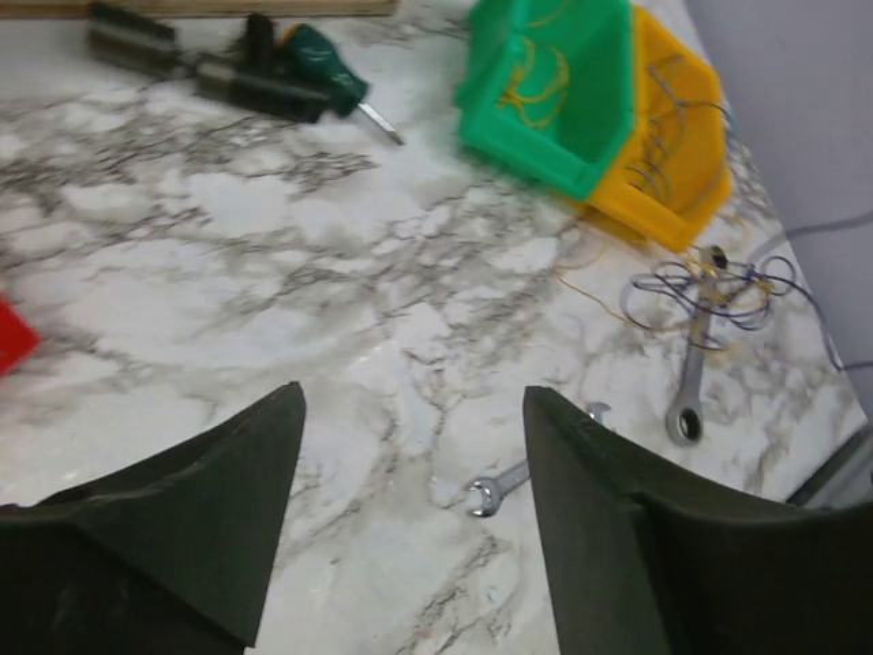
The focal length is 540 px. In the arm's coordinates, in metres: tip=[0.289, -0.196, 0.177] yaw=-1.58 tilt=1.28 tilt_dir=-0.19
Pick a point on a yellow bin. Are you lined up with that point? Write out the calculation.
Yellow bin: at (664, 184)
Going straight down, the gripper lands at: (269, 461)
Offset right in the image ≈ 0.331 m
Offset up in the image ≈ 0.274 m
Image right, in the arm's axes = (cos(yaw), sin(yaw)) = (cos(-1.58), sin(-1.58)) = (-0.009, -1.000)
Image up, in the arm's axes = (-sin(yaw), cos(yaw)) = (1.000, -0.009)
Move = offset right × image right + offset up × image up = 0.331 × (-0.009, -1.000) + 0.274 × (1.000, -0.009) = (0.271, -0.333) m
Goal = tip + move = (0.289, -0.196) + (0.271, -0.333) = (0.560, -0.529) m
Distance to move = √(0.271² + (-0.333)²) = 0.429 m
Lined up (within 0.02 m)? 0.429 ≥ 0.02, so no
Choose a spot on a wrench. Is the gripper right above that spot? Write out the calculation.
Wrench: at (498, 487)
Going straight down, the gripper lands at: (269, 461)
Offset right in the image ≈ 0.147 m
Offset up in the image ≈ -0.008 m
Image right, in the arm's axes = (cos(yaw), sin(yaw)) = (cos(-1.58), sin(-1.58)) = (-0.009, -1.000)
Image up, in the arm's axes = (-sin(yaw), cos(yaw)) = (1.000, -0.009)
Move = offset right × image right + offset up × image up = 0.147 × (-0.009, -1.000) + (-0.008) × (1.000, -0.009) = (-0.009, -0.147) m
Goal = tip + move = (0.289, -0.196) + (-0.009, -0.147) = (0.280, -0.343) m
Distance to move = √((-0.009)² + (-0.147)²) = 0.147 m
Lined up (within 0.02 m)? 0.147 ≥ 0.02, so no
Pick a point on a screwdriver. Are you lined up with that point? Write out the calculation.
Screwdriver: at (307, 53)
Going straight down, the gripper lands at: (269, 461)
Offset right in the image ≈ -0.013 m (measured in the arm's xy plane; from this camera angle, the point appears right of the landing spot)
Offset up in the image ≈ 0.243 m
Image right, in the arm's axes = (cos(yaw), sin(yaw)) = (cos(-1.58), sin(-1.58)) = (-0.009, -1.000)
Image up, in the arm's axes = (-sin(yaw), cos(yaw)) = (1.000, -0.009)
Move = offset right × image right + offset up × image up = -0.013 × (-0.009, -1.000) + 0.243 × (1.000, -0.009) = (0.243, 0.011) m
Goal = tip + move = (0.289, -0.196) + (0.243, 0.011) = (0.532, -0.185) m
Distance to move = √(0.243² + 0.011²) = 0.243 m
Lined up (within 0.02 m)? 0.243 ≥ 0.02, so no
